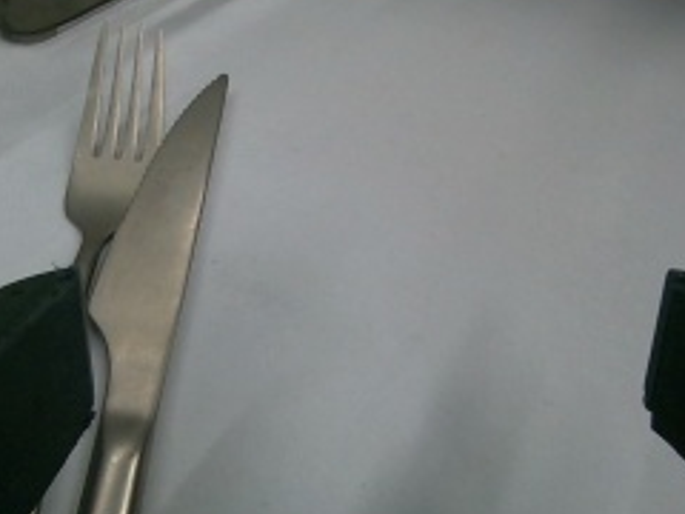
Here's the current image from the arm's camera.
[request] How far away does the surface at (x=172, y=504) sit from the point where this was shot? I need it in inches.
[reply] approximately 4.8 inches
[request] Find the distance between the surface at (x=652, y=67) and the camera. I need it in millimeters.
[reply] approximately 269 millimeters
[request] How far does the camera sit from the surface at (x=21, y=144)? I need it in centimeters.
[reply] approximately 17.5 centimeters
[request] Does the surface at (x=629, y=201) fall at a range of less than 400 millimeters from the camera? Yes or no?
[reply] yes
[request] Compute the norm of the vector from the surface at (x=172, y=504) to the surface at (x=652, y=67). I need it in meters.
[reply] approximately 0.257 meters
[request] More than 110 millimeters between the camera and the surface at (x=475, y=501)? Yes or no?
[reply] yes
